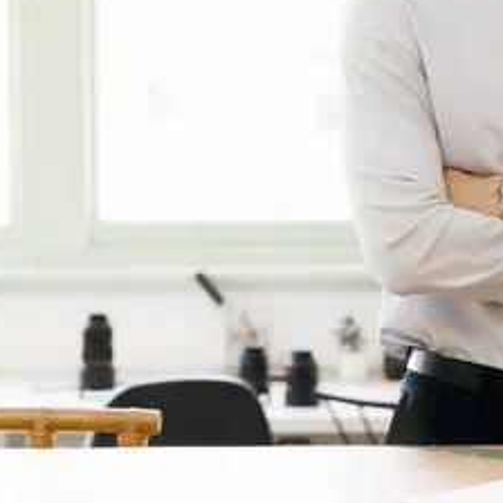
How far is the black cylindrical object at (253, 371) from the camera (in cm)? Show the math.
Opposite edges: (256, 343), (256, 394)
Real size: about 13.5 cm
Size in the image = 394 - 343 = 51 px
Focal length: about 1650 px
Distance = focal length * real size / size in the image = 1650 * 13.5 / 51 = 436.8 cm
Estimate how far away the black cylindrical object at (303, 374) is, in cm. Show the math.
Opposite edges: (302, 348), (300, 407)
Real size: about 15.2 cm
Size in the image = sqrt((302 - 300)^2 + (407 - 348)^2) = 59 px
Distance = focal length * real size / size in the image = 1650 * 15.2 / 59 = 425.1 cm
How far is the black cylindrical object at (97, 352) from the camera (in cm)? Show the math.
Opposite edges: (100, 313), (97, 391)
Real size: about 21.3 cm
Size in the image = sqrt((100 - 97)^2 + (391 - 313)^2) = 78 px
Distance = focal length * real size / size in the image = 1650 * 21.3 / 78 = 450.6 cm
